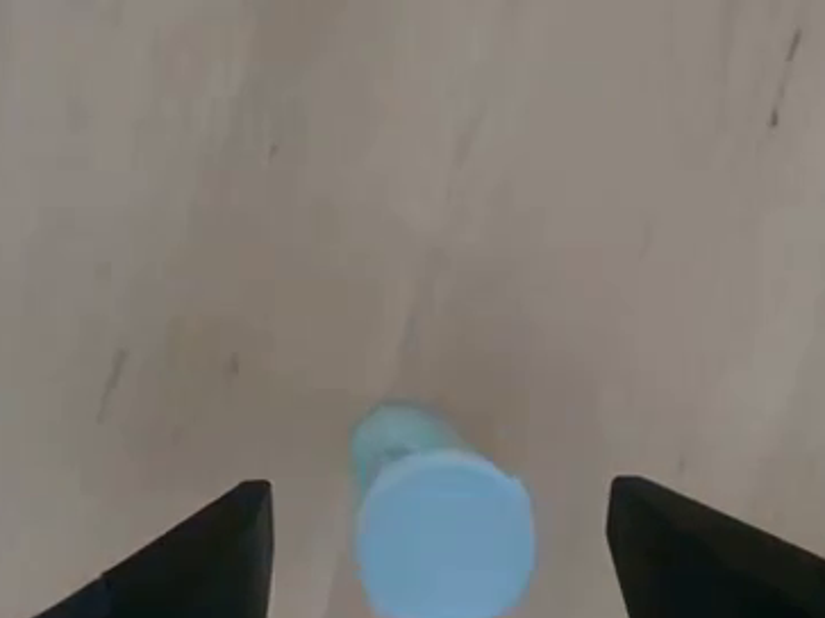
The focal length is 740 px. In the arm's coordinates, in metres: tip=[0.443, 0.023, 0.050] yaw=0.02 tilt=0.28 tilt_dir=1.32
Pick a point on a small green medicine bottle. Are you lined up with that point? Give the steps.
Small green medicine bottle: pixel (439, 535)
Going straight down, the gripper lands at: (457, 518)
Offset right in the picture ≈ -0.004 m
Offset up in the picture ≈ -0.001 m
Picture right, in the arm's axes = (cos(yaw), sin(yaw)) = (cos(0.02), sin(0.02)) = (1.000, 0.020)
Picture up, in the arm's axes = (-sin(yaw), cos(yaw)) = (-0.020, 1.000)
Move = offset right × picture right + offset up × picture up = -0.004 × (1.000, 0.020) + (-0.001) × (-0.020, 1.000) = (-0.004, -0.001) m
Target = tip + move = (0.443, 0.023) + (-0.004, -0.001) = (0.439, 0.022) m
Distance to move = √((-0.004)² + (-0.001)²) = 0.004 m
Lined up (within 0.02 m)? 0.004 < 0.02, so yes
